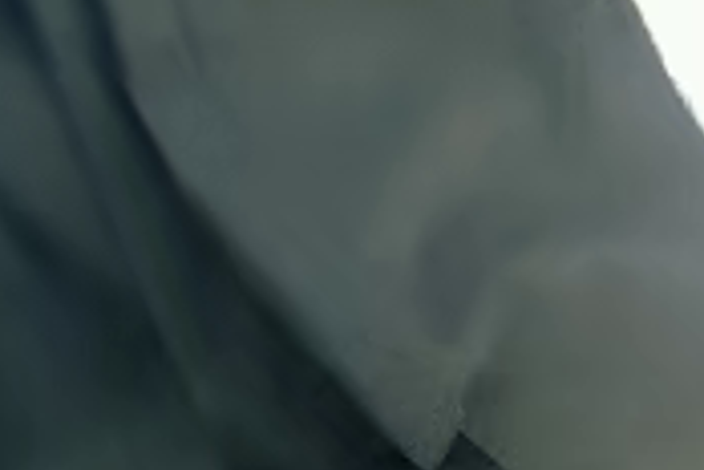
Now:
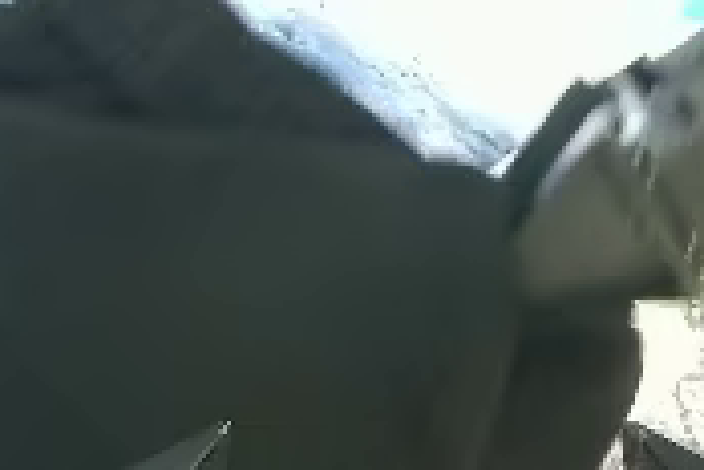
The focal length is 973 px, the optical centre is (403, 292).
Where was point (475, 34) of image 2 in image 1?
out of view
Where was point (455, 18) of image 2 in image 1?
out of view
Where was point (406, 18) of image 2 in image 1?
out of view
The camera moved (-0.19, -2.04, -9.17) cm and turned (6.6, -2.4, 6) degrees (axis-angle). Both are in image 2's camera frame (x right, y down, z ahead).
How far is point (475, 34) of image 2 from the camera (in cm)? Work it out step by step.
Match in image 1: out of view, so can't triangulate
Depth by eye ≈ 42.2 cm
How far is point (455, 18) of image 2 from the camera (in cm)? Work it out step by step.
Match in image 1: out of view, so can't triangulate
Depth by eye ≈ 41.8 cm
